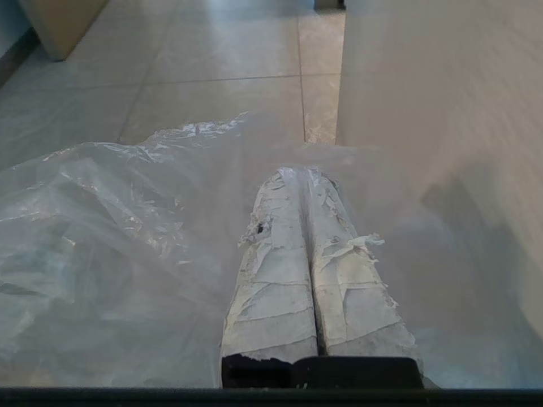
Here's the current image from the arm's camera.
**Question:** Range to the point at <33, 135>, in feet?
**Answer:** 4.1ft

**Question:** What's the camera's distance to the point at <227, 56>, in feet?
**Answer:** 4.9ft

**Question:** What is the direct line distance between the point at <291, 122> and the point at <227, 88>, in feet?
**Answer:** 1.1ft

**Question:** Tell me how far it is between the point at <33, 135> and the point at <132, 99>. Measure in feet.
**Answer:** 1.2ft

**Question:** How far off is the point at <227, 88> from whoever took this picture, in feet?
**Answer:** 4.4ft

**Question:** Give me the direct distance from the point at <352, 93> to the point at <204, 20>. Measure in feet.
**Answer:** 4.7ft

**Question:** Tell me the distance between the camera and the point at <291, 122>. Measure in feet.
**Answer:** 3.9ft

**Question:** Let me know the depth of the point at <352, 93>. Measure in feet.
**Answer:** 1.9ft

